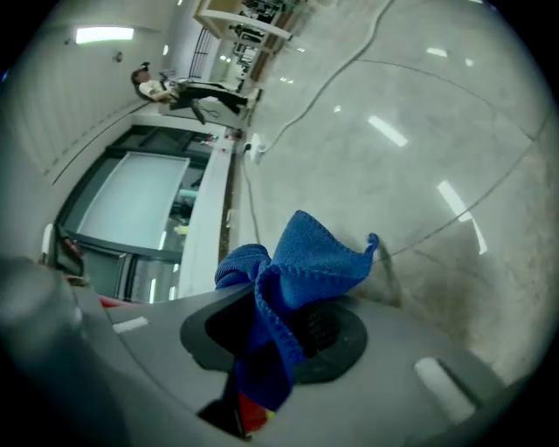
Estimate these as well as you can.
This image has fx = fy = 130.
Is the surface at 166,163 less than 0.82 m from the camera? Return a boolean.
false
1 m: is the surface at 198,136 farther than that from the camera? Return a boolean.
true
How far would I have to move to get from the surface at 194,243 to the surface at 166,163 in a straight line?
about 1.58 m
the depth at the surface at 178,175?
about 1.61 m
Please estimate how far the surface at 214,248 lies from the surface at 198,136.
about 2.45 m
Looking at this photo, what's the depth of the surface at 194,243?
about 1.01 m
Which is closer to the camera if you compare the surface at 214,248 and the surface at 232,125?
the surface at 214,248
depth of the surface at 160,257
about 1.01 m
